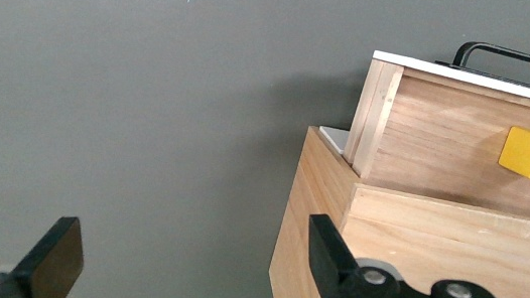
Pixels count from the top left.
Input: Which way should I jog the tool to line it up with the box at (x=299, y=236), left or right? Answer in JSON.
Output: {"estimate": "right"}
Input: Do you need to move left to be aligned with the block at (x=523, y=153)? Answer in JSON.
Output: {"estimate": false}
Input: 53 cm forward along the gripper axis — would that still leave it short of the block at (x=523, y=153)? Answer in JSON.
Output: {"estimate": false}
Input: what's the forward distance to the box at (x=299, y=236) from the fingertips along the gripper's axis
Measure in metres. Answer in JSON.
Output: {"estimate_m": 0.344}
